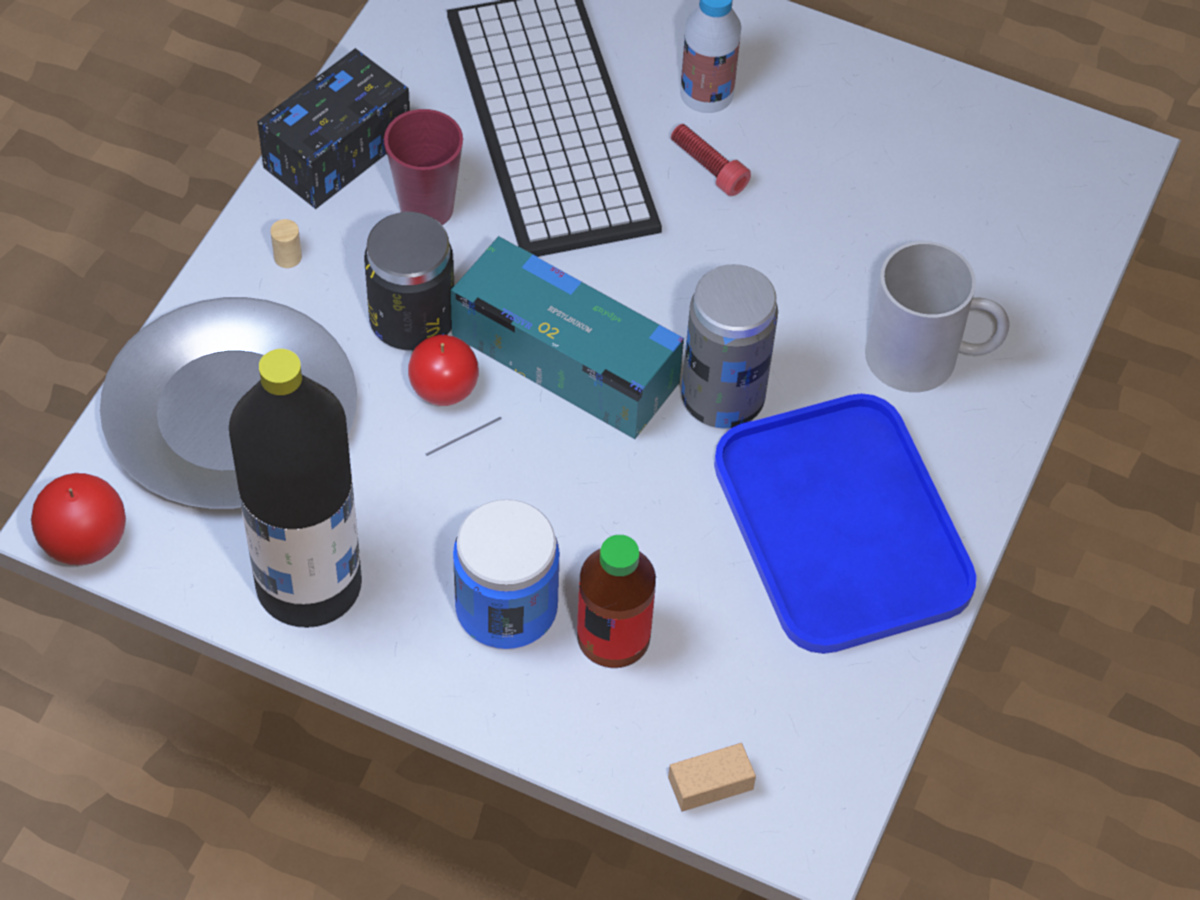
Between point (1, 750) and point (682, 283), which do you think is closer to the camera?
point (682, 283)

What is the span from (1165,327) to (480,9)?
3.596 ft

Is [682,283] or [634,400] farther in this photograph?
[682,283]

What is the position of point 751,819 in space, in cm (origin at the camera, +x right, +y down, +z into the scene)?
(11.9, 28.9, 197.0)

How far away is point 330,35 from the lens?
3308 mm

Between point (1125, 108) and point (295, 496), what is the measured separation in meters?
1.739

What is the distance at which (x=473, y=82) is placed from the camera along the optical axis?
2355 millimetres

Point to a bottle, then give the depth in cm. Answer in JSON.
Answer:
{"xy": [710, 56], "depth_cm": 229.5}

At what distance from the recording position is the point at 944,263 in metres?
2.158

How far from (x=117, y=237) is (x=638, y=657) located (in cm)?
132.1

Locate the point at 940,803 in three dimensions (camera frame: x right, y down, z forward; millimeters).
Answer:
(370, 384, 2732)

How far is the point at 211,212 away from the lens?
123.71 inches

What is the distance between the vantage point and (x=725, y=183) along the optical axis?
2.288 metres

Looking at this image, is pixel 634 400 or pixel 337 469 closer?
pixel 337 469

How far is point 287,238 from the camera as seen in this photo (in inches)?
87.24

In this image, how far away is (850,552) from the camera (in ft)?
6.894

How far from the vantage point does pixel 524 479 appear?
2.134 metres

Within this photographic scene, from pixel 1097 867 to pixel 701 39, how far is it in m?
1.019

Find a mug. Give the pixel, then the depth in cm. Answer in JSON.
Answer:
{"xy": [925, 339], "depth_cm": 212.8}
